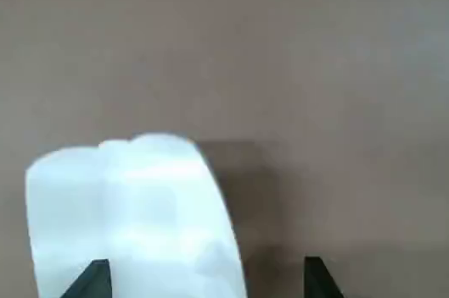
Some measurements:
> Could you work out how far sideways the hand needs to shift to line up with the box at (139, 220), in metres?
left 0.031m
